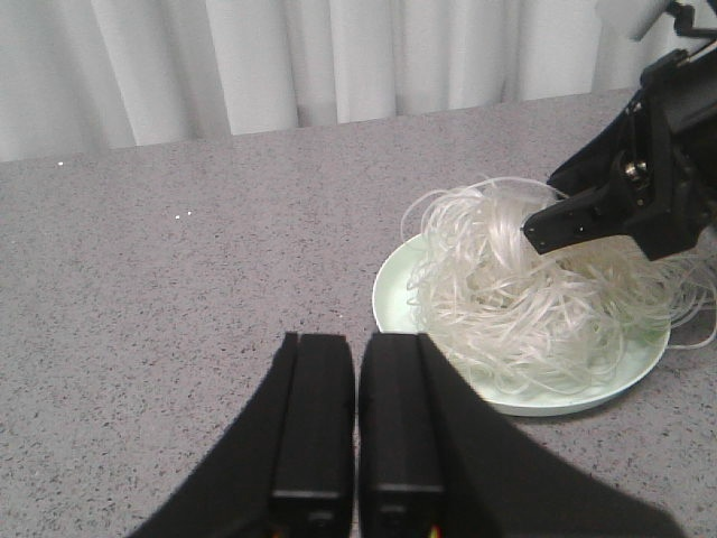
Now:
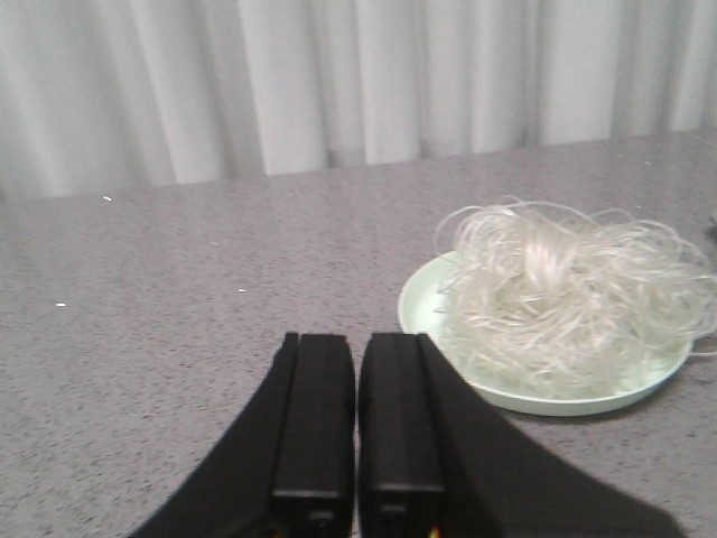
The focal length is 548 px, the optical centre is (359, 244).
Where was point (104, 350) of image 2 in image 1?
[61, 345]
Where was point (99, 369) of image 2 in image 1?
[56, 368]
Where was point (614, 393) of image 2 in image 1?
[591, 392]
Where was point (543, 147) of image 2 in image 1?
[524, 103]
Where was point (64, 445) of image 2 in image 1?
[21, 458]
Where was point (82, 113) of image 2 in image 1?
[25, 70]
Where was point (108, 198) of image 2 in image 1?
[60, 164]
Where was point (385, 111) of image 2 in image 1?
[357, 65]
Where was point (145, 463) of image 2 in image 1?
[107, 477]
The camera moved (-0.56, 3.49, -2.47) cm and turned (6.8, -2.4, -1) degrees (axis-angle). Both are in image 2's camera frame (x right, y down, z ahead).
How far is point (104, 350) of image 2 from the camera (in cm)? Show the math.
In image 1: (61, 345)
Lens distortion: small
Corrected for the turn = (61, 345) rotated by (-6.8, 2.4, 1) degrees = (80, 406)
Shift in y = 406 − 350 = 56 px
Pixels from centre = 406 − 244 = 162 px
Depth = (focal length × move down − pixels from centre × move ahead) / shift = (548 × 3.49 − 162 × (-2.47)) / 56 = (1912.52 − (-400.14)) / 56 = 2312.66 / 56 = 41.3 cm
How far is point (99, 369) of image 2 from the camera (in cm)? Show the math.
In image 1: (56, 368)
Lens distortion: small
Corrected for the turn = (56, 368) rotated by (-6.8, 2.4, 1) degrees = (73, 430)
Shift in y = 430 − 369 = 61 px
Pixels from centre = 430 − 244 = 186 px
Depth = (focal length × move down − pixels from centre × move ahead) / shift = (548 × 3.49 − 186 × (-2.47)) / 61 = (1912.52 − (-459.42)) / 61 = 2371.94 / 61 = 38.9 cm
